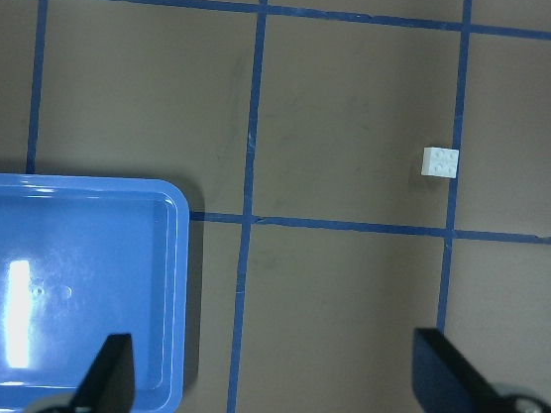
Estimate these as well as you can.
Q: Up or down, in the image from the gripper's camera, to point the fingers at the white block?
A: Up.
Q: Tell me the sideways distance I'd have to cover to line up with the white block. Give it in centimeters.
A: 21.8 cm to the right.
Q: Along the gripper's axis, how far is the white block ahead of the jaws? Give it in centimeters.
A: About 37.0 cm.
